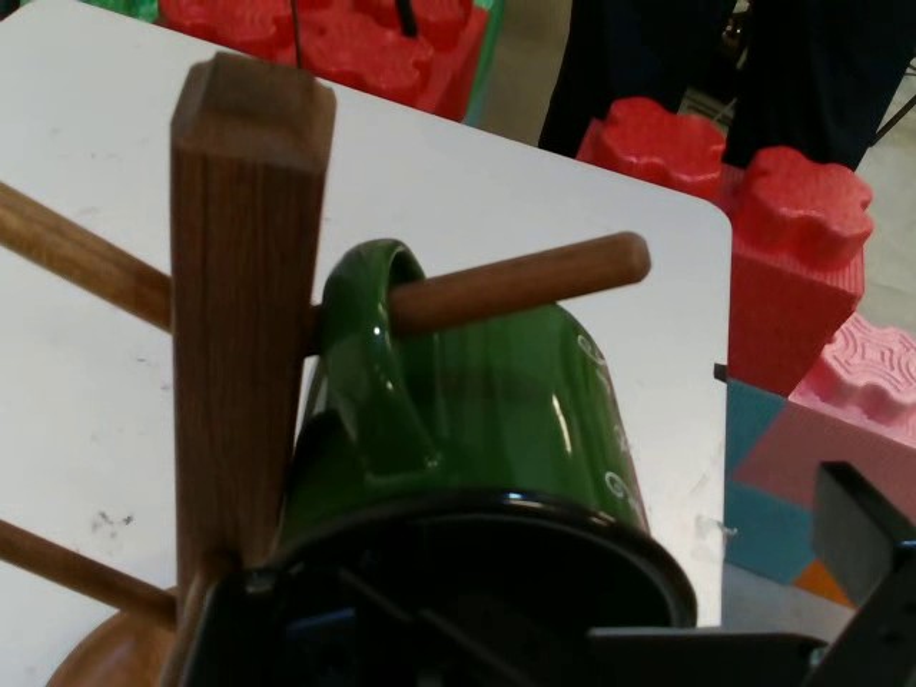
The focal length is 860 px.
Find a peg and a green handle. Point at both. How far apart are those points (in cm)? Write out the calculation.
Peg: pixel (515, 285), depth ≈ 14.6 cm
Green handle: pixel (375, 358), depth ≈ 14.6 cm
Difference in the image plane ≈ 2.7 cm
Depth difference = 14.6 - 14.6 = 0.0 cm
Total distance = √(difference in the image plane² + depth difference²) = √(2.7² + 0.0²) = 2.7 cm
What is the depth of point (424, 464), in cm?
15.3
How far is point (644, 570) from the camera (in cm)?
15.7
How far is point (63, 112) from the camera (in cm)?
63.1
